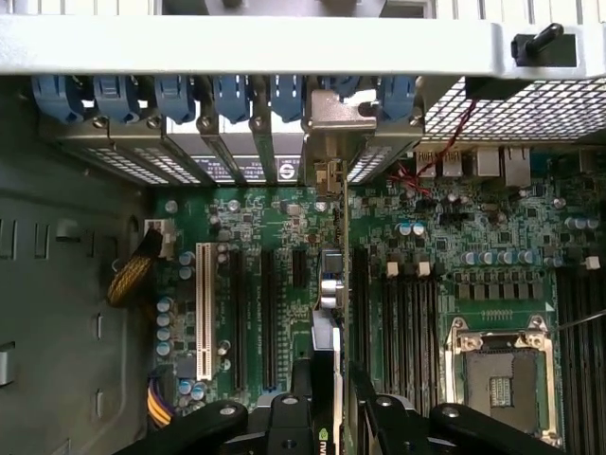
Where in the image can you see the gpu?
(331,284)

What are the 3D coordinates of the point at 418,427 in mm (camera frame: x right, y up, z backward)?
(27, -45, -85)

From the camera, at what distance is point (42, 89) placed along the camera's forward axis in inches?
4.94

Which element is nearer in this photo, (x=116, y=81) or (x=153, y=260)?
(x=116, y=81)

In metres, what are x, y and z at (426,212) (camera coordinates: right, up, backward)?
(0.086, 0.013, -0.258)

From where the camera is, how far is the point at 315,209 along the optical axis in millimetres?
256

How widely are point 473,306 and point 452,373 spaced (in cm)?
4.7

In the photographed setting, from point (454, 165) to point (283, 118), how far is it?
149mm

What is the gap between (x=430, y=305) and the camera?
250 millimetres

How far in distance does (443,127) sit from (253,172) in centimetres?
10.8

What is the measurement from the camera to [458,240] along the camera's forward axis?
25.8cm

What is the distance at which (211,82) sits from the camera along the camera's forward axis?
0.136 meters

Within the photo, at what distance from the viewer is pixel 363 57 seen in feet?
0.343

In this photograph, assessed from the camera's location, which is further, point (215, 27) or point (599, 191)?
point (599, 191)

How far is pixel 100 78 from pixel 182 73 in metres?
0.042

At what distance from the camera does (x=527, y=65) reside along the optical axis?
10.8 centimetres

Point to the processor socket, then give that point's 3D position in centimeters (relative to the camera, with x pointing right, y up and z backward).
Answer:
[503, 370], at (13.7, -9.4, -25.1)

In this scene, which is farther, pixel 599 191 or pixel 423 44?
pixel 599 191

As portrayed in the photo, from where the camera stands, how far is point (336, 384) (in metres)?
0.122
